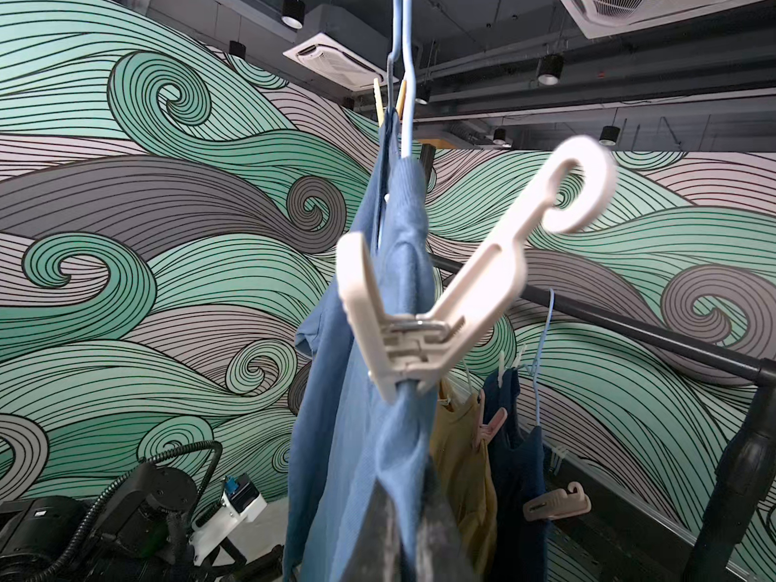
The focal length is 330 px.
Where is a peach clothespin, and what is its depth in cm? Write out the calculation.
Pixel: (557, 504)
Opposite edges: (526, 519), (585, 494)
Span in the image = sqrt((585 - 526)^2 + (519 - 494)^2) = 64 px
Real span ≈ 5.8 cm
Depth = focal length * real span / span in the image = 330 * 5.8 / 64 = 29.9 cm
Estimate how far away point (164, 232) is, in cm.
59.0
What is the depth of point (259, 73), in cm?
64.0
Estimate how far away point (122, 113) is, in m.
0.529
